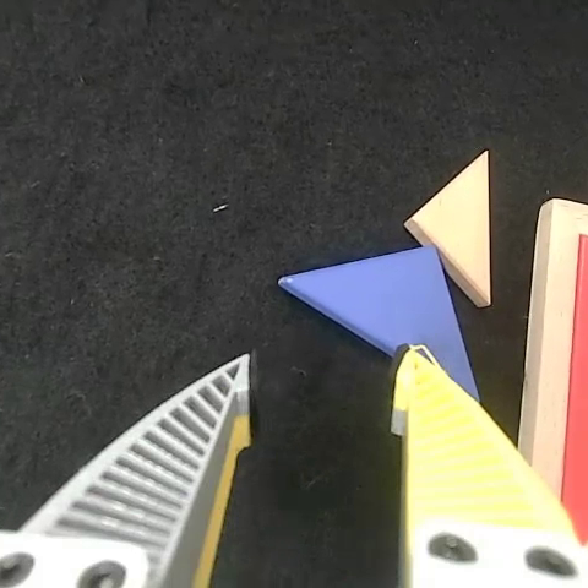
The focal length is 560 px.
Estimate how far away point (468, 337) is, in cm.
16.9
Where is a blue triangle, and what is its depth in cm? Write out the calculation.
Pixel: (391, 299)
Edge pixels: (374, 344), (433, 246)
Size in the image = sqrt((433 - 374)**2 + (344 - 246)**2) = 114 px
True size ~ 3.4 cm
Distance from the camera = focal length * true size / size in the image = 560 * 3.4 / 114 = 16.7 cm
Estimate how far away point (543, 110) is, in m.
0.188
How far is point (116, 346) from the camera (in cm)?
15.4
